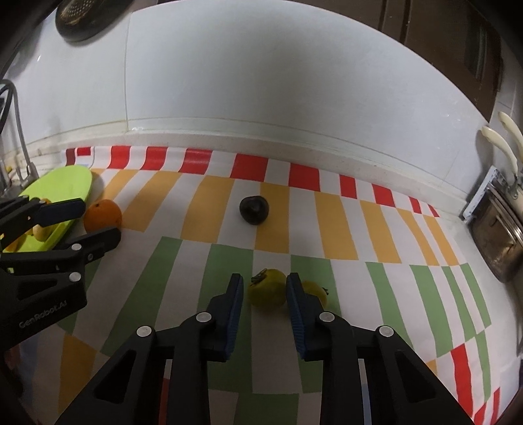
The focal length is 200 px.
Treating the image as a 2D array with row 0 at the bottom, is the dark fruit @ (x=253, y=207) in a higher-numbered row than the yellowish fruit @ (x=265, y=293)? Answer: yes
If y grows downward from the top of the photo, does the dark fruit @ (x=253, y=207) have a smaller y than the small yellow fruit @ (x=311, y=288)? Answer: yes
